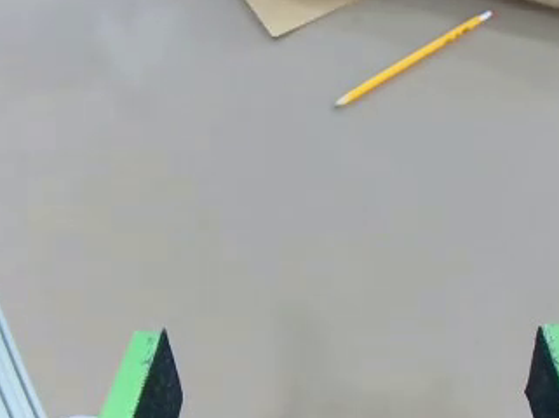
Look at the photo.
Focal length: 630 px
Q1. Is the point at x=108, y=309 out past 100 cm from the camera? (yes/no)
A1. no

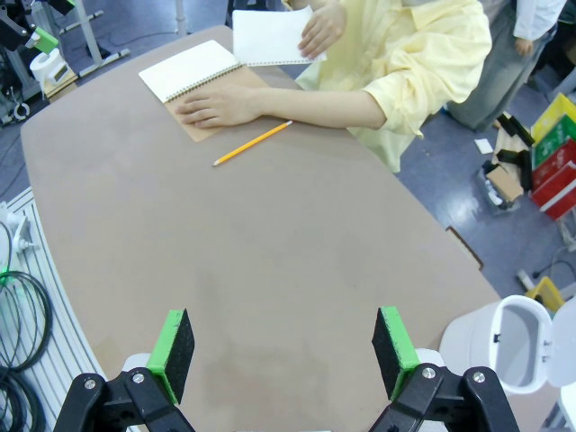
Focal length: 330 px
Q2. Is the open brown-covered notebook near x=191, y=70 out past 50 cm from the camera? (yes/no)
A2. yes

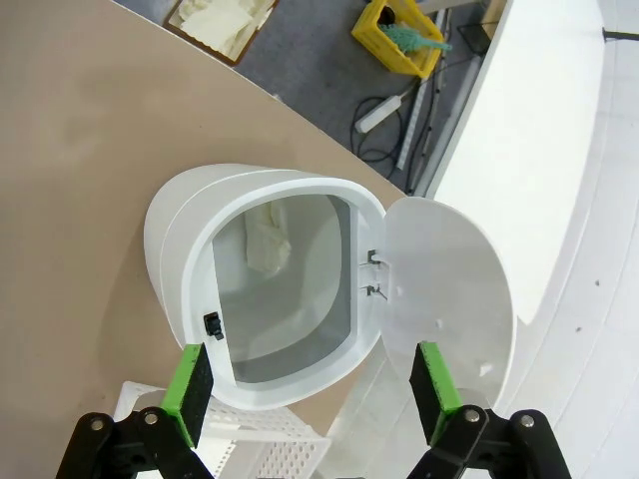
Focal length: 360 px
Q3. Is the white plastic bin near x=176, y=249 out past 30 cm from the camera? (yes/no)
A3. no

